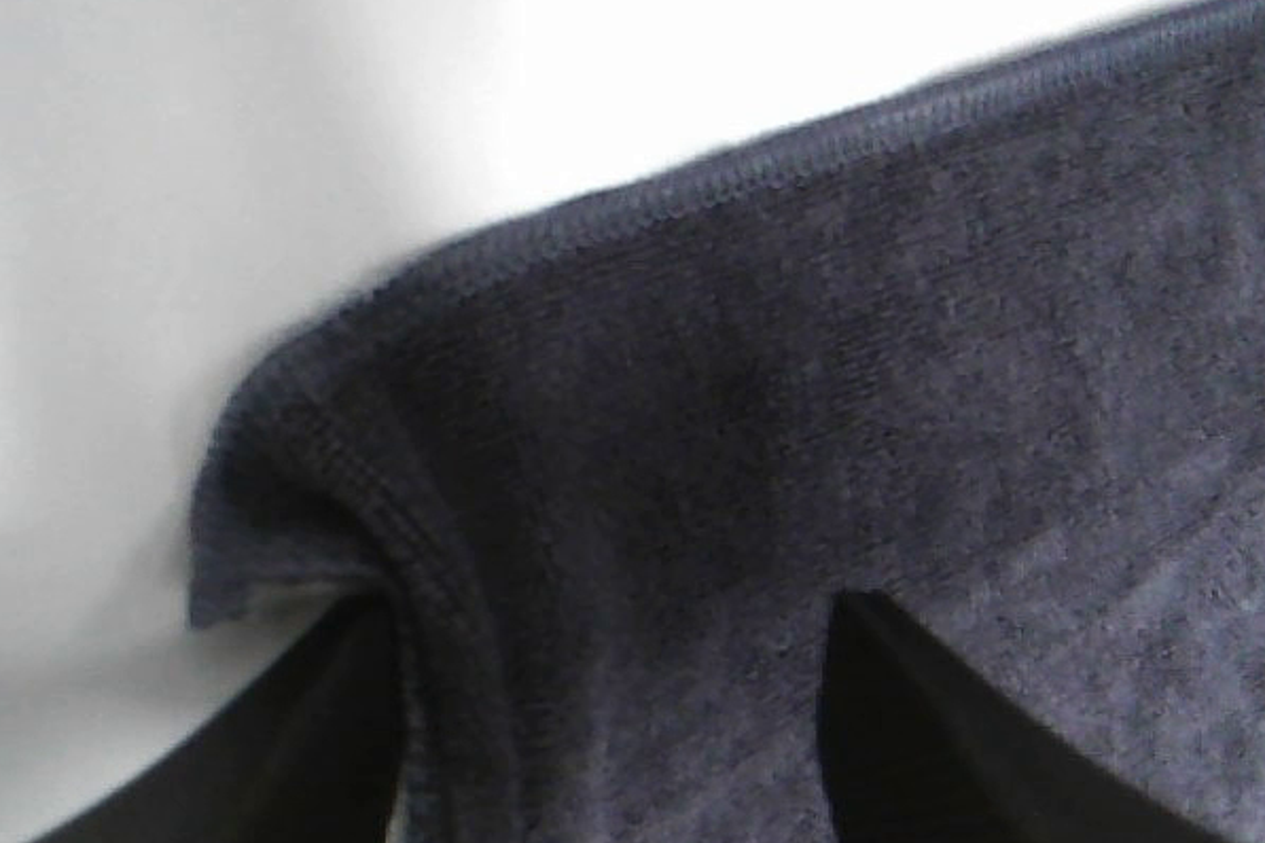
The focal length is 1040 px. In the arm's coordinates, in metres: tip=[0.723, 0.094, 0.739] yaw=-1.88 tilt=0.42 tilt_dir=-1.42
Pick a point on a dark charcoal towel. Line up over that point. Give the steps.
Dark charcoal towel: pixel (941, 346)
Going straight down, the gripper lands at: (568, 631)
Error right in the image ≈ 0.057 m
Error up in the image ≈ 0.034 m
Image right, in the arm's axes = (cos(yaw), sin(yaw)) = (cos(-1.88), sin(-1.88)) = (-0.304, -0.953)
Image up, in the arm's axes = (-sin(yaw), cos(yaw)) = (0.953, -0.304)
Move = error right × image right + error up × image up = 0.057 × (-0.304, -0.953) + 0.034 × (0.953, -0.304) = (0.015, -0.065) m
Goal = tip + move = (0.723, 0.094) + (0.015, -0.065) = (0.738, 0.029) m
Distance to move = √(0.015² + (-0.065)²) = 0.067 m
Lined up to begin with (within 0.02 m)? 0.067 ≥ 0.02, so no
